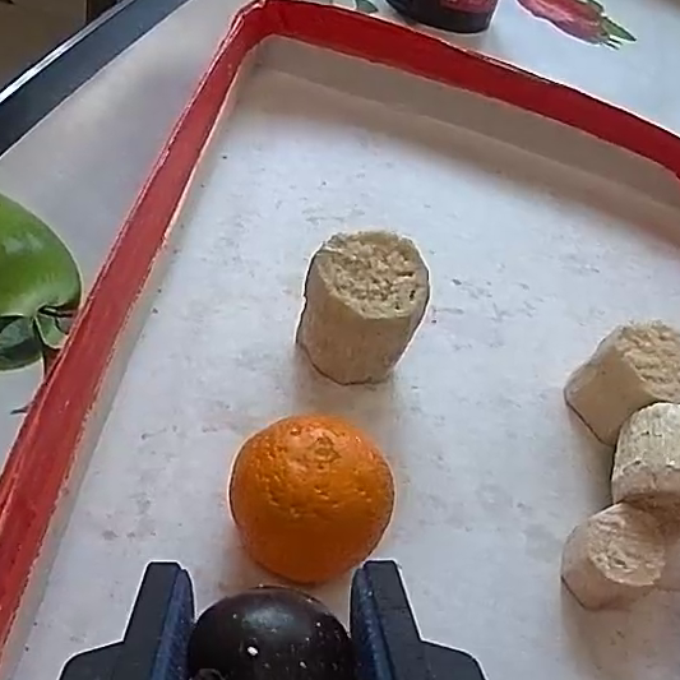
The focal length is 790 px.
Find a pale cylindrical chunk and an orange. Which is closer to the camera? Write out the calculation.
Pale cylindrical chunk: at (369, 280), depth ≈ 18.4 cm
Orange: at (311, 487), depth ≈ 15.4 cm
Depths: 15.4 < 18.4
Answer: orange
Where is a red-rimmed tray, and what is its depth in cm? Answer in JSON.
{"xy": [325, 107], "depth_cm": 27.7}
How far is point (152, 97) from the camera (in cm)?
24.3
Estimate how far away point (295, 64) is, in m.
0.283
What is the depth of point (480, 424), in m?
0.207
